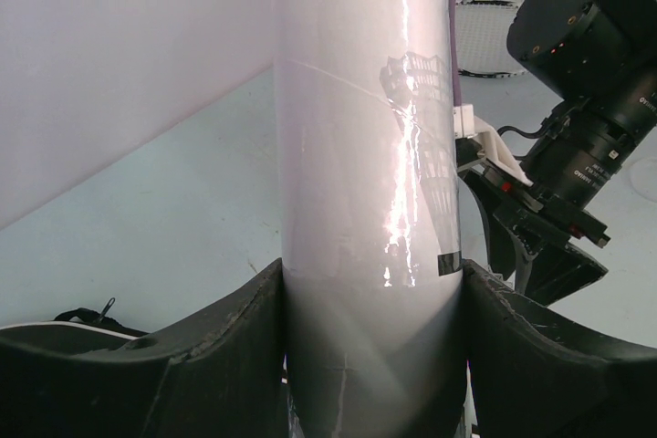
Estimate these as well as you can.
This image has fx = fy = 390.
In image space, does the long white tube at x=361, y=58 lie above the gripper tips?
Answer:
Yes.
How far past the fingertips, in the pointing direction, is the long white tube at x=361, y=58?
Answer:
Something like 2.0 cm.
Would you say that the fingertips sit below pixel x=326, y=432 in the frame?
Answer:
No.
